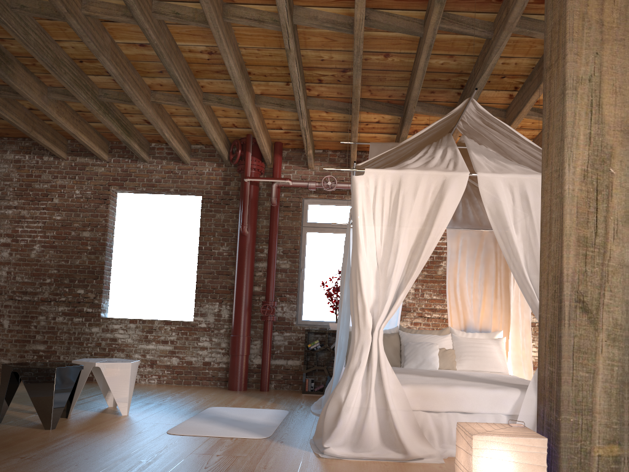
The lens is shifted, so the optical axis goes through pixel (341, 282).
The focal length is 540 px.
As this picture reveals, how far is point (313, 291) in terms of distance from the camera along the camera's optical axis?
24.9 feet

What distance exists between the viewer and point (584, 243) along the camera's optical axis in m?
2.29

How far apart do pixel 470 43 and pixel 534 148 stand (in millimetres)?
1425

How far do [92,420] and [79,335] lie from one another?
314 centimetres

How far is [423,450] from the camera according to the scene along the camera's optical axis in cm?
380

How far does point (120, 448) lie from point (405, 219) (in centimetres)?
259

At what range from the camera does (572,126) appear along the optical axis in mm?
2327

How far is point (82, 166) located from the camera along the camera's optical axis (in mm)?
7677

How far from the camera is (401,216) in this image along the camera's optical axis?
13.1 feet

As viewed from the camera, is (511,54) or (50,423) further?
(511,54)

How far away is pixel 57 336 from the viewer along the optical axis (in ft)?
24.6

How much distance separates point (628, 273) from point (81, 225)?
23.8 feet

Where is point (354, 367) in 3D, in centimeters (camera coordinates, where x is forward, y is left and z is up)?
(393, -9, -62)

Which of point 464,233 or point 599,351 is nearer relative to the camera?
point 599,351

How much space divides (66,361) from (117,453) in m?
4.47

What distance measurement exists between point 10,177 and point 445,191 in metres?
6.63

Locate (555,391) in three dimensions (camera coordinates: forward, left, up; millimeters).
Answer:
(2303, -912, -463)

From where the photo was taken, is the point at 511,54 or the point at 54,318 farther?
the point at 54,318

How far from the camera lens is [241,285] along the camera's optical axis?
7.21 metres

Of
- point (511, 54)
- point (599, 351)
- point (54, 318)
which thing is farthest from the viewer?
point (54, 318)

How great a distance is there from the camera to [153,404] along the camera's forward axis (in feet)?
18.9

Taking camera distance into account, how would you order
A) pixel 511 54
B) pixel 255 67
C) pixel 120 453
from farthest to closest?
pixel 255 67 > pixel 511 54 > pixel 120 453

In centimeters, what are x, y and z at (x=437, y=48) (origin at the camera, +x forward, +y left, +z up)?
(502, -88, 217)
